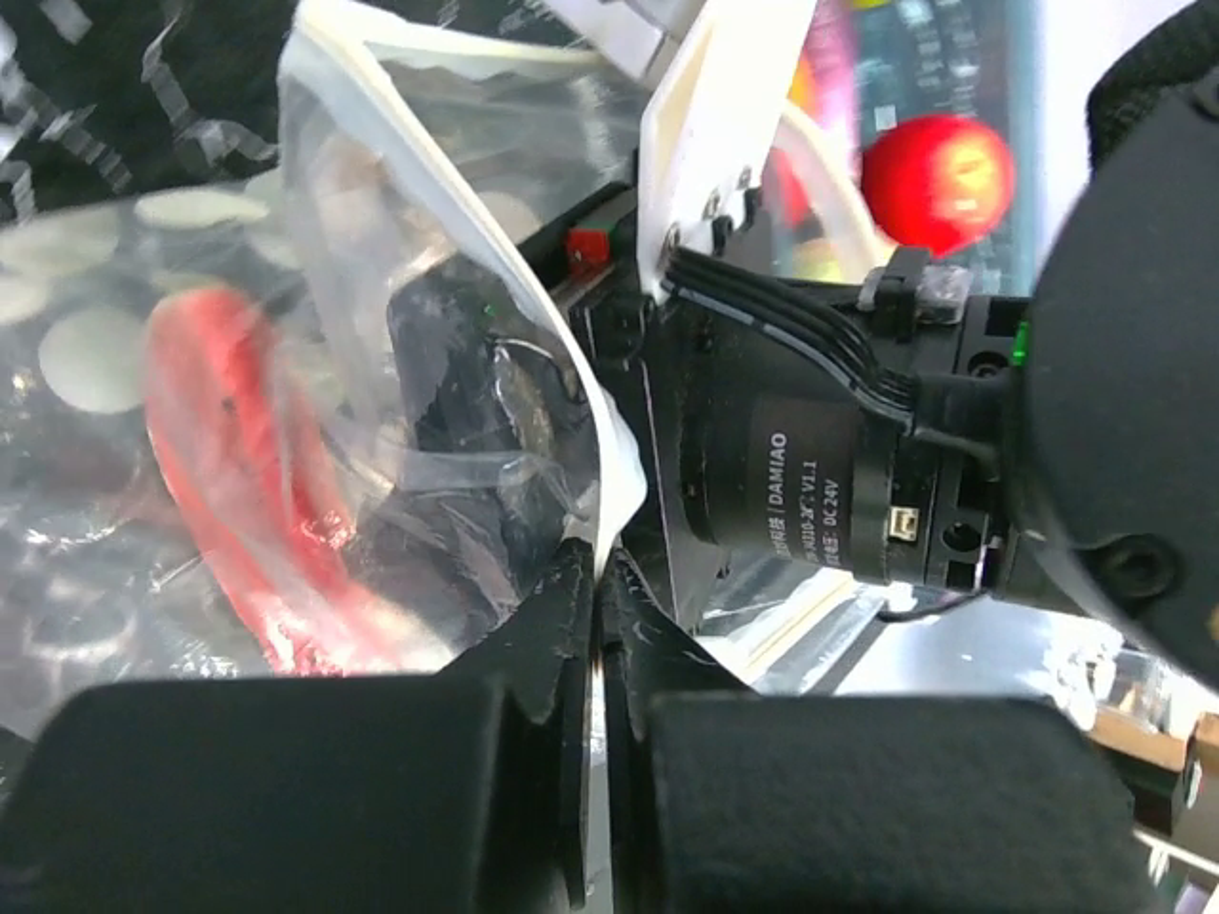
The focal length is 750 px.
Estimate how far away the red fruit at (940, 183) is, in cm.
40.8
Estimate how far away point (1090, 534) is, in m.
0.09
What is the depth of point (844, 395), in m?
0.13
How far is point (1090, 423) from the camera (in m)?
0.09
